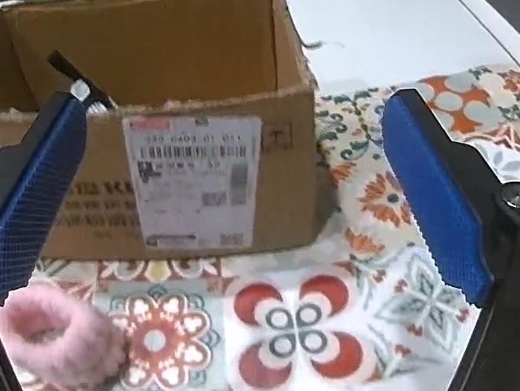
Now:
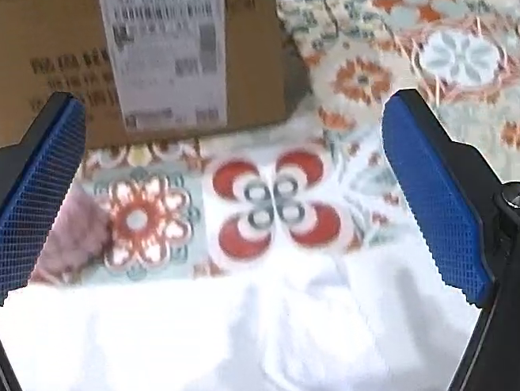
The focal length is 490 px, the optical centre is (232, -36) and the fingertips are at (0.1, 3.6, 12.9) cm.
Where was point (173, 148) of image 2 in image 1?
[194, 266]
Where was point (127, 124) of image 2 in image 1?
[148, 244]
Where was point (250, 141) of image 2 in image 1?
[274, 263]
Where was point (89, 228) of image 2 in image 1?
[106, 352]
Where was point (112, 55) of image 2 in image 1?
[136, 186]
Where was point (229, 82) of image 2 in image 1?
[257, 211]
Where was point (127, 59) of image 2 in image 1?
[151, 190]
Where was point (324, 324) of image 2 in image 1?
out of view
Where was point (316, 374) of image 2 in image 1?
out of view
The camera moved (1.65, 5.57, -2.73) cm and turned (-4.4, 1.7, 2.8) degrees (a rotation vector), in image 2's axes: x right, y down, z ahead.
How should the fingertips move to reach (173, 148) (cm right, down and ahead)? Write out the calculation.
In image 1: (194, 266)
Lens distortion: too large to triangulate
Depth ≈ 34.0 cm
Right of the camera ≈ -4.3 cm
Down from the camera ≈ 13.5 cm
Offset = (right, down, depth) - fingertips = (-4.3, 13.5, 34.0) - (0.1, 3.6, 12.9) = (-4.4, 9.9, 21.1) cm
Between the fingers? no
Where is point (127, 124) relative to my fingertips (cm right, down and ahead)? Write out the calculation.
In image 1: (148, 244)
Lens distortion: too large to triangulate
Depth ≈ 32.9 cm
Right of the camera ≈ -7.5 cm
Down from the camera ≈ 11.3 cm
Offset = (right, down, depth) - fingertips = (-7.5, 11.3, 32.9) - (0.1, 3.6, 12.9) = (-7.6, 7.7, 20.0) cm
Between the fingers? no
